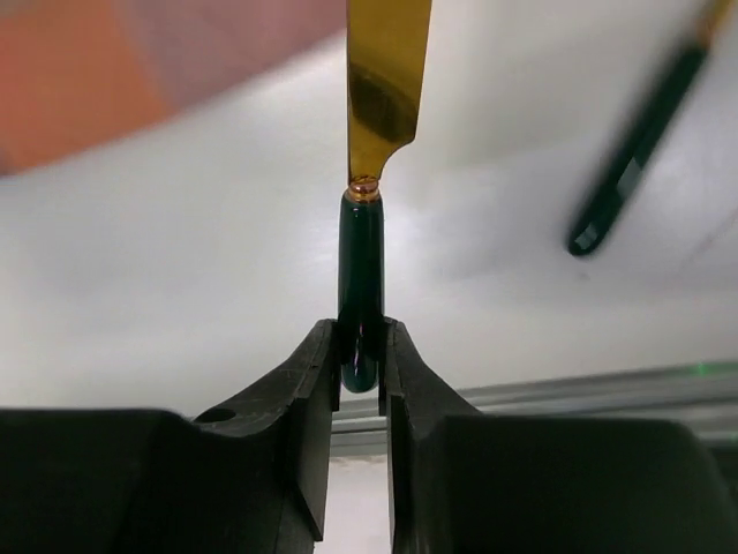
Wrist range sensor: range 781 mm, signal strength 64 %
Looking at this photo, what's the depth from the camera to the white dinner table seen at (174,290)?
25.4 cm
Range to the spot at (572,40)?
15.3 cm
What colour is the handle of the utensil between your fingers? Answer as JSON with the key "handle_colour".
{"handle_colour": "dark green"}
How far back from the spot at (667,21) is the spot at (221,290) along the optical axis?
10.3 cm
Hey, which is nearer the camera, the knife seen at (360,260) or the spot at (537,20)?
the knife seen at (360,260)
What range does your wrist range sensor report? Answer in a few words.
781 mm
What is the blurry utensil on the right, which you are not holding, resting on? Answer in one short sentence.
It is resting on a white surface.
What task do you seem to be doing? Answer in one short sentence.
You seem to be picking up or placing a knife, held by its handle.
